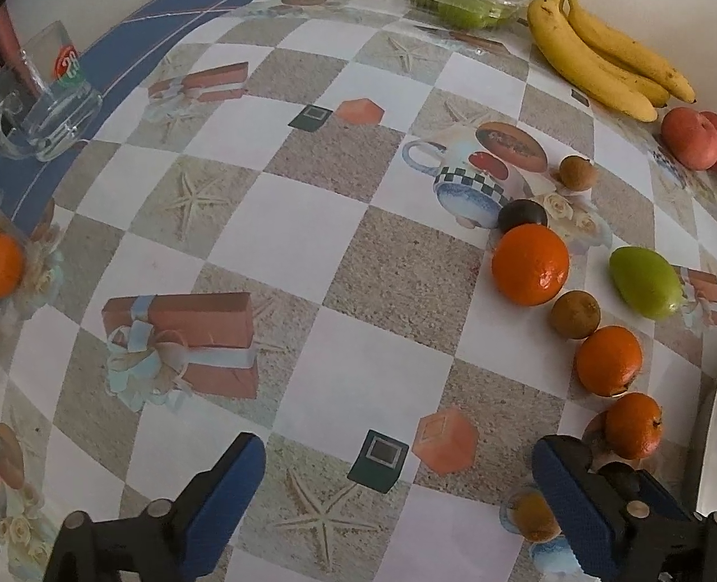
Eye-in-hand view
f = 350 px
1. Say whether pixel (491,363) sits closer to the lens than pixel (232,158) does.
[A] No [B] Yes
B
2. What distance separates pixel (111,284) from the camera?
[A] 0.058 meters [B] 0.035 meters [C] 0.162 meters [D] 0.097 meters
C
3. How far away does pixel (455,390) sit from the point where this was shot?
[A] 0.088 meters [B] 0.149 meters
B
4. Find which of pixel (123,166) and pixel (373,403) lies farther from the camera.
[A] pixel (123,166) [B] pixel (373,403)
A
